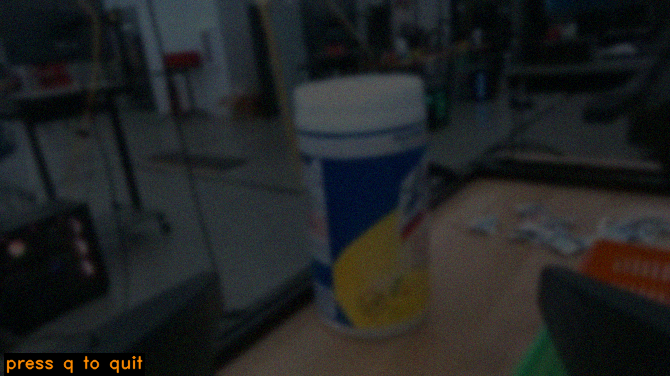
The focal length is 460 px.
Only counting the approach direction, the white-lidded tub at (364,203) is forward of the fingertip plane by 214 mm.
